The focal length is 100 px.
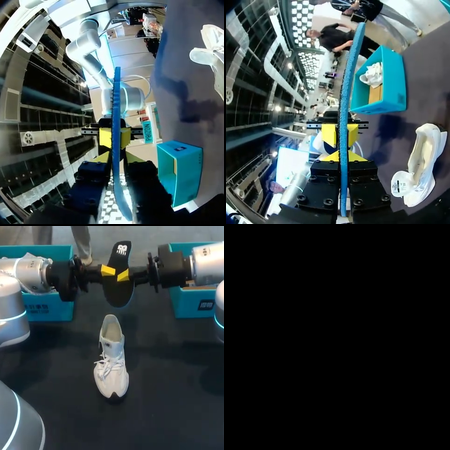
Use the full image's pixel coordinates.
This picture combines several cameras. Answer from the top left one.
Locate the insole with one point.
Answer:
[116, 103]

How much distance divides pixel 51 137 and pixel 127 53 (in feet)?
14.315

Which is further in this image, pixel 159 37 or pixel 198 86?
pixel 159 37

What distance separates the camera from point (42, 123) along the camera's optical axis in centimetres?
351.9

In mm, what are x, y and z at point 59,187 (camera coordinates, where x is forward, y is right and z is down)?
(3035, -2464, 3420)

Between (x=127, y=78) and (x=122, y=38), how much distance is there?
4.777 feet

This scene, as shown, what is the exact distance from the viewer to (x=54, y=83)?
13.595 feet

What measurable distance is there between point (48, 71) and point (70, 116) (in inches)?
110.75

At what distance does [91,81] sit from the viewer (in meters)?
2.055

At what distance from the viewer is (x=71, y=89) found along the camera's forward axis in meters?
5.414

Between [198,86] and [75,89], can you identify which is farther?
[75,89]

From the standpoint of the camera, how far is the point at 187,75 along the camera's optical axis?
32.0 centimetres

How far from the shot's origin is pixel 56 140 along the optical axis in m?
3.941

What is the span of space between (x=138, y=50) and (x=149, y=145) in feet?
8.223

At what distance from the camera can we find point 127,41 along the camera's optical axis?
88.27 inches

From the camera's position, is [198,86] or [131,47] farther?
[131,47]

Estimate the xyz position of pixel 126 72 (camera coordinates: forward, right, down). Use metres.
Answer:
(2.166, 0.334, -0.914)

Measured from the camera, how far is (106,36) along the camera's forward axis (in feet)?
5.187
